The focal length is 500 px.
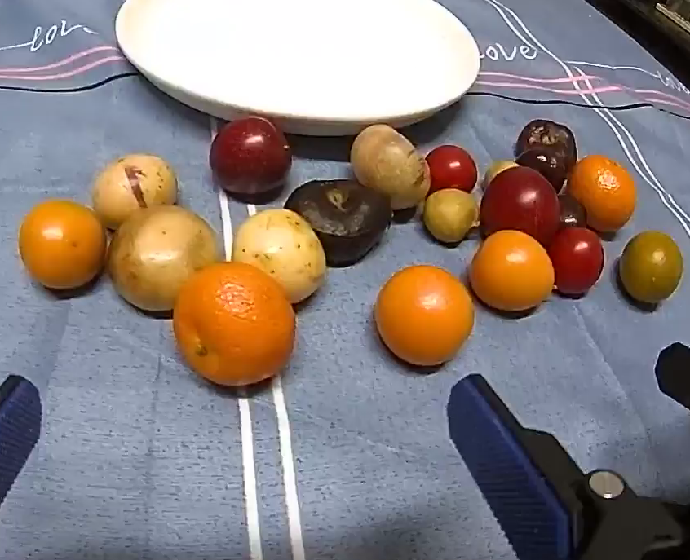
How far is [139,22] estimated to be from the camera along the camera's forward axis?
29.5 centimetres

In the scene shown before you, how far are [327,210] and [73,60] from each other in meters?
0.226

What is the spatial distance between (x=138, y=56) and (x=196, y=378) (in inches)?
7.52

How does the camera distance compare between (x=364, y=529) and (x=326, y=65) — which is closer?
(x=364, y=529)

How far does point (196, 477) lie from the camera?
154 mm

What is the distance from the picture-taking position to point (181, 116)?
271mm

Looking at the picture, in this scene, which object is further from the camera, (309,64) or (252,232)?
(309,64)

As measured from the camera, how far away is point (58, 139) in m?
0.241

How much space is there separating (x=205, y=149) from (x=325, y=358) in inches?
5.41

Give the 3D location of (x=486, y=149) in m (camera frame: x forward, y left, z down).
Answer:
(0.301, -0.092, -0.079)

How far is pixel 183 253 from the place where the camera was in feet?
0.599

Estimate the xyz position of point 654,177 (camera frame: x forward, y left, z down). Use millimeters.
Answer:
(328, -243, -70)

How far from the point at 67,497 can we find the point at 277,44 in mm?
317

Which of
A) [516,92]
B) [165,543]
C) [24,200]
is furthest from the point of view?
[516,92]

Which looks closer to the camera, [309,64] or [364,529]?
[364,529]

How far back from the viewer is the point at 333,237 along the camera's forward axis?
21.1cm

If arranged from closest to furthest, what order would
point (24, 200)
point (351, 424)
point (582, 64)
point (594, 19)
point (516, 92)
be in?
point (351, 424) < point (24, 200) < point (516, 92) < point (582, 64) < point (594, 19)

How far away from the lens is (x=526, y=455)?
8.3 cm

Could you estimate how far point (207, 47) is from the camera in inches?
12.40

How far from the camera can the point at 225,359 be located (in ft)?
0.523

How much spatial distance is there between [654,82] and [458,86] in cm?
30.6

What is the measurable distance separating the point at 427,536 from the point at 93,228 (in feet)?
0.561

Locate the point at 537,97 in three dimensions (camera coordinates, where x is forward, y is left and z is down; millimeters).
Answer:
(356, -157, -137)
